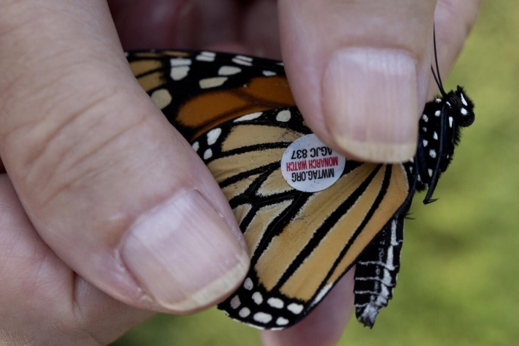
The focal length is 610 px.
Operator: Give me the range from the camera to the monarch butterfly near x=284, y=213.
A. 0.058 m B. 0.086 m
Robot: B
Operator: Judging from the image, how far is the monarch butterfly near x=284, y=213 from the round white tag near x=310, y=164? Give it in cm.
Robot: 0.8 cm
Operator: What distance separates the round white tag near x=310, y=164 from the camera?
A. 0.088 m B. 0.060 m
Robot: A
